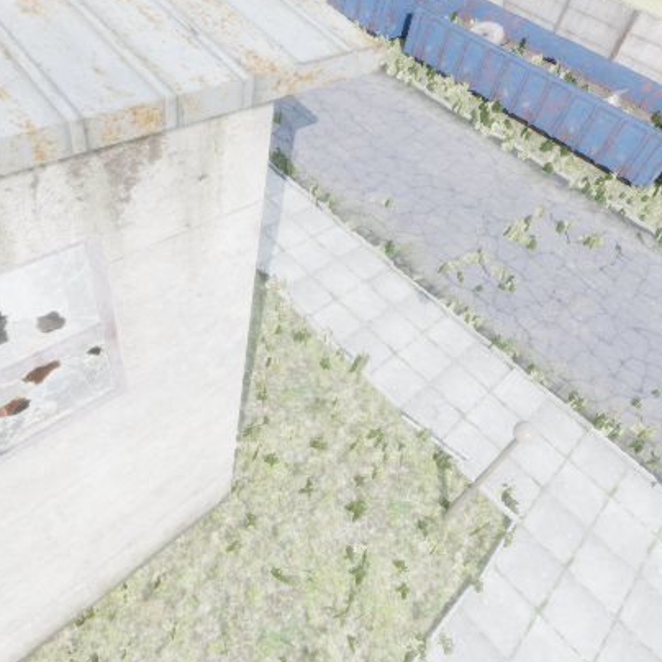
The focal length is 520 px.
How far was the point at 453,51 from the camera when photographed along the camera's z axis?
68.2ft

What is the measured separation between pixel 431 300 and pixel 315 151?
681cm

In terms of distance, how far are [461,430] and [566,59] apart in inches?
750

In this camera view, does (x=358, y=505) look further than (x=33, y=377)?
Yes

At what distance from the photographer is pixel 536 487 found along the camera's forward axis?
1086cm

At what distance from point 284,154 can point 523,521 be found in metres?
11.4

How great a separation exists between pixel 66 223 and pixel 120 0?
1409 millimetres

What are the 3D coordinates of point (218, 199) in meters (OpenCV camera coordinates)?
(-0.88, -1.05, 4.03)

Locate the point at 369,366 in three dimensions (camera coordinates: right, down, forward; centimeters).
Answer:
(86, 71, 1189)

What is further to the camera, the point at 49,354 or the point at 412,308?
the point at 412,308

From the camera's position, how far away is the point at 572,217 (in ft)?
55.7

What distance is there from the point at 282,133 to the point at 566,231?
974 centimetres

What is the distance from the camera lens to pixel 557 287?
575 inches

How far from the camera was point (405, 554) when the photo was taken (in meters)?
9.65

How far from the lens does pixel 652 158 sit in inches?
694

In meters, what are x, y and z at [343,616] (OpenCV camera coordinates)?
(0.19, 4.34, 8.74)

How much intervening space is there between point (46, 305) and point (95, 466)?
4.80 meters

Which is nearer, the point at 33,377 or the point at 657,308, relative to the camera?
the point at 33,377

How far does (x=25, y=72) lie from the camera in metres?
2.43

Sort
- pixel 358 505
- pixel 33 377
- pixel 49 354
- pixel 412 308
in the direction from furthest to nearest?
pixel 412 308 → pixel 358 505 → pixel 33 377 → pixel 49 354

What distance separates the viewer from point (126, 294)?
13.3ft

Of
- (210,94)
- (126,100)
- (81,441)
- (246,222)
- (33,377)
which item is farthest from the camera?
(33,377)

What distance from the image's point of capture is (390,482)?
34.0 feet
